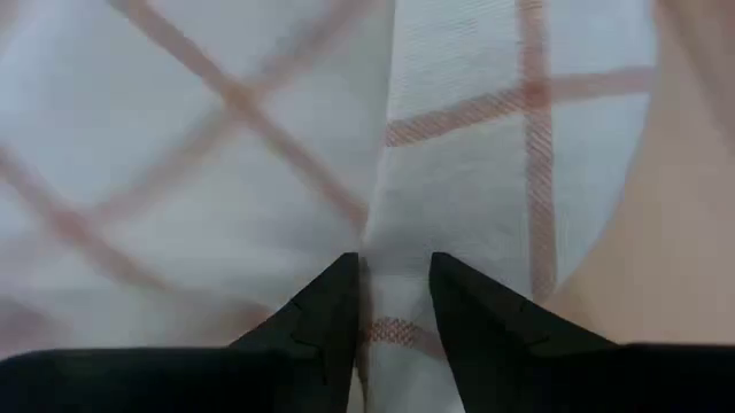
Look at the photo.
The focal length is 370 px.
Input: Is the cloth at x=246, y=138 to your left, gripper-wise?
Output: Yes.
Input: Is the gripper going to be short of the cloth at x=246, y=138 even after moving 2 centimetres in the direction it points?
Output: No.
